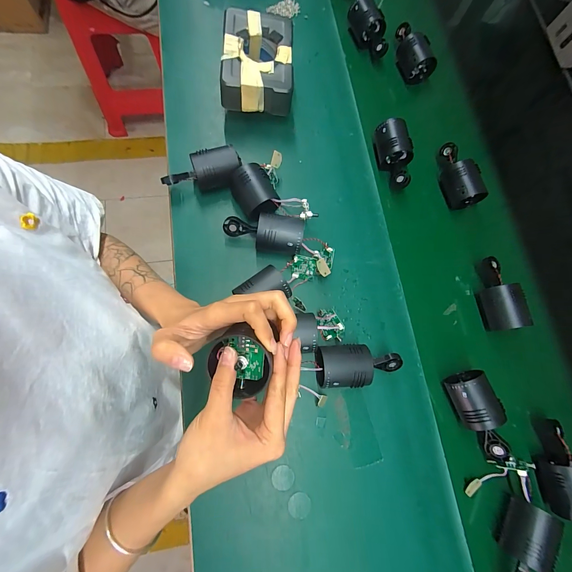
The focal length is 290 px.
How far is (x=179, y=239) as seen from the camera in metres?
0.455

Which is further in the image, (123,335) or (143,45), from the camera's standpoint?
(143,45)

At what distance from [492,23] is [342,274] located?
3.450ft

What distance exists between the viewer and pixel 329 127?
0.522 metres

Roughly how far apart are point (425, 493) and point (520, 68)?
106.7 centimetres

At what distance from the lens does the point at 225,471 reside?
0.221m

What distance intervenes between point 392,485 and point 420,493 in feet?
0.125

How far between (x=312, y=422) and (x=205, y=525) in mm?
177

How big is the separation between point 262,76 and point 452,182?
0.359 m

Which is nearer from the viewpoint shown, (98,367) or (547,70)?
(98,367)

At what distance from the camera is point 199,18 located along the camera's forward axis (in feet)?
1.892

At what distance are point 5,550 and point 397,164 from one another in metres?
0.629

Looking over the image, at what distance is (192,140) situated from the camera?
0.495 m

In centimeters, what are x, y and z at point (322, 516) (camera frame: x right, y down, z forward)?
(4.7, 29.7, 37.3)

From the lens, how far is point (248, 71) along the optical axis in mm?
447

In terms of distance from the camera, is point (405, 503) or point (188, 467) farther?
point (405, 503)

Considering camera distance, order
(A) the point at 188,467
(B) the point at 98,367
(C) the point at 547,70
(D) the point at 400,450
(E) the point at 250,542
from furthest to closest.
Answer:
(C) the point at 547,70, (D) the point at 400,450, (E) the point at 250,542, (B) the point at 98,367, (A) the point at 188,467

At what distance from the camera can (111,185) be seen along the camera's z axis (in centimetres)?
124.6

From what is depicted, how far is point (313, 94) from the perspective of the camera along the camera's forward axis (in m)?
0.540

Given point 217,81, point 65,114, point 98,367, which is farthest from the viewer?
point 65,114

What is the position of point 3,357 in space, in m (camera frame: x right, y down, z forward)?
(-0.184, 0.046, 0.189)

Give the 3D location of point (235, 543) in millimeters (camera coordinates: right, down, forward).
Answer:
(-62, 314, 354)

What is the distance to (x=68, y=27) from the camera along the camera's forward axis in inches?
38.22
